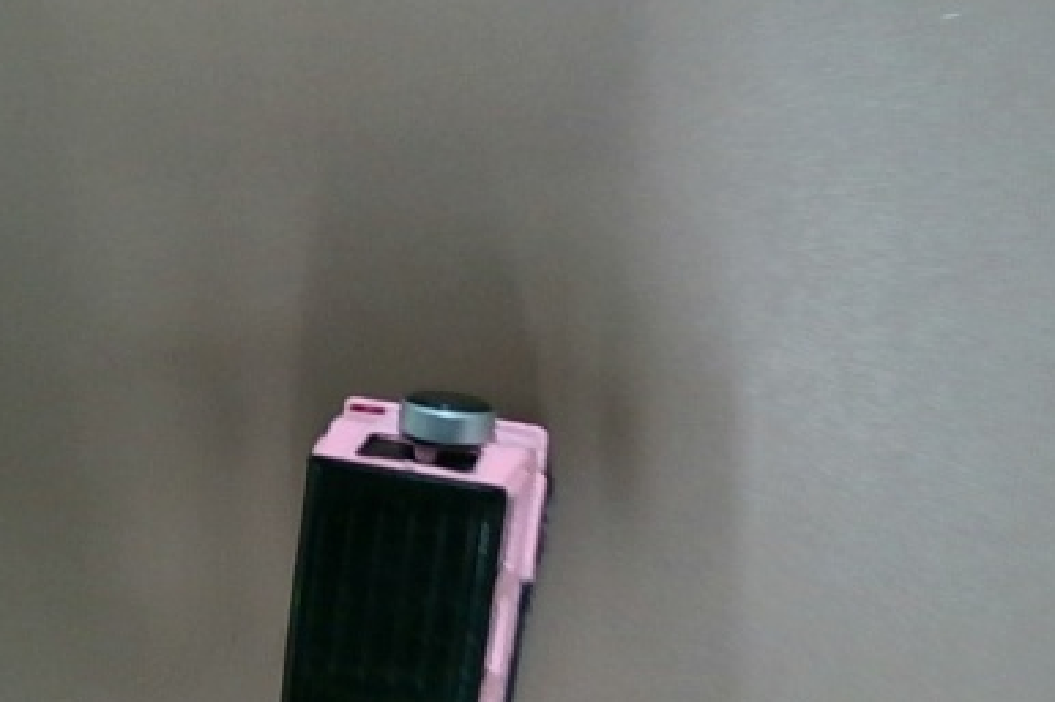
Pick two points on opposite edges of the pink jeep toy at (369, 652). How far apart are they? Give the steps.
Real span ≈ 5.2 cm
Edges: (287, 641), (512, 673)
Span in pixels = √((512 - 287)² + (673 - 641)²) = 227 px
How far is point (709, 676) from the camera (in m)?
0.270
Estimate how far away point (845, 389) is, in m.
0.259
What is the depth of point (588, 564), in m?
0.271
